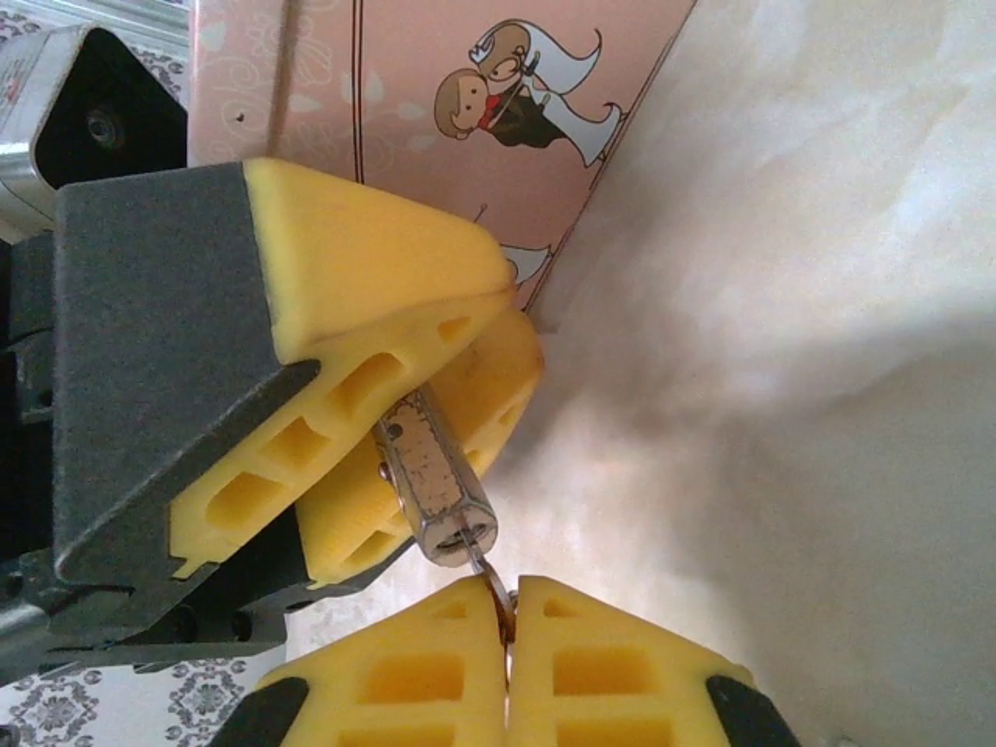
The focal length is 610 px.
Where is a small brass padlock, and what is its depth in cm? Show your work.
Location: (433, 467)
Endpoints: (413, 534), (486, 497)
Size in the image = sqrt((486 - 413)**2 + (534 - 497)**2) = 82 px
Real size ~ 1.2 cm
Depth = focal length * real size / size in the image = 610 * 1.2 / 82 = 8.9 cm
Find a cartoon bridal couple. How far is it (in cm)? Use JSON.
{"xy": [522, 86], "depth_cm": 12.0}
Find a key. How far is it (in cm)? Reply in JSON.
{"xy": [500, 592], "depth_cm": 8.4}
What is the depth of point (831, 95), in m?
0.09
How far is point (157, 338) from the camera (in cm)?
7.6
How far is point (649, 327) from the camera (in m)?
0.12
